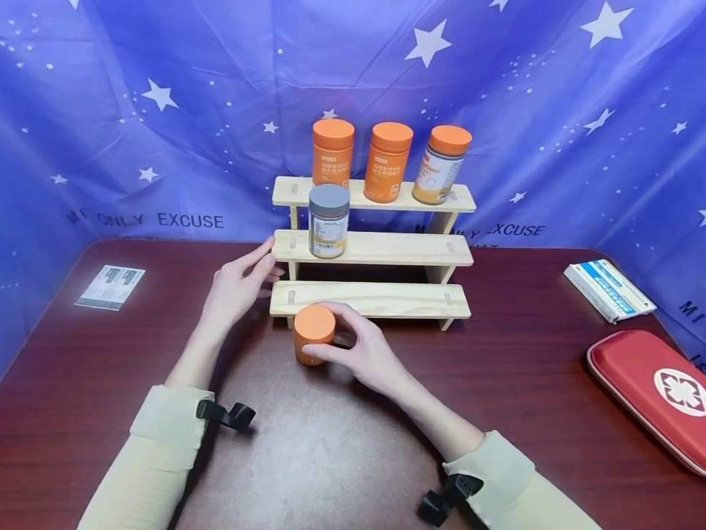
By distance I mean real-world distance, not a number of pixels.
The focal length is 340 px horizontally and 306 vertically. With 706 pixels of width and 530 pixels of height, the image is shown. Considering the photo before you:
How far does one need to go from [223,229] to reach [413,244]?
35.8cm

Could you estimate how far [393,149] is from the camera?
0.439 m

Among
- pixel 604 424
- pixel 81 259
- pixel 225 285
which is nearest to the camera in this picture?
pixel 225 285

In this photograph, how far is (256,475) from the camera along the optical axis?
397mm

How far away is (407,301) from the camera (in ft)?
1.699

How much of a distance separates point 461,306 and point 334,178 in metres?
0.282

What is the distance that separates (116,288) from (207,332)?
26.4cm

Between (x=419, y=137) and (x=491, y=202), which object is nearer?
(x=419, y=137)

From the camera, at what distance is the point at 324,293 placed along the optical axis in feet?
1.706

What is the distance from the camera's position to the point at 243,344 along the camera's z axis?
20.03 inches

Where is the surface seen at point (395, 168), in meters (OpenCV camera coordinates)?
(0.056, -0.142, 0.454)

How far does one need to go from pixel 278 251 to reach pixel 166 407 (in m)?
0.249

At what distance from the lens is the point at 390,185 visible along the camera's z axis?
1.560ft

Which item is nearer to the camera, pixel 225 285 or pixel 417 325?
pixel 225 285

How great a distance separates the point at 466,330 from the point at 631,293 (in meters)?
0.306

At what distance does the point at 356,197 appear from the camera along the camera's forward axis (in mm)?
506

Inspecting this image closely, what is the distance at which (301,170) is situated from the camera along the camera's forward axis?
53.9 cm

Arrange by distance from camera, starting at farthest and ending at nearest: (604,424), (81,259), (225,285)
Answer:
1. (81,259)
2. (604,424)
3. (225,285)

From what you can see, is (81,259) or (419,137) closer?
(419,137)

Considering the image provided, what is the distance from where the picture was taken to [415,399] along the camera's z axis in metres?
0.389

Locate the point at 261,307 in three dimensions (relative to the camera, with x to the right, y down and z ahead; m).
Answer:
(-0.147, 0.075, 0.545)

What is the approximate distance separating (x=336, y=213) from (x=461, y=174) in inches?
10.52

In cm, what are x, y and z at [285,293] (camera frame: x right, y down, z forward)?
(-10.2, 4.8, 51.4)
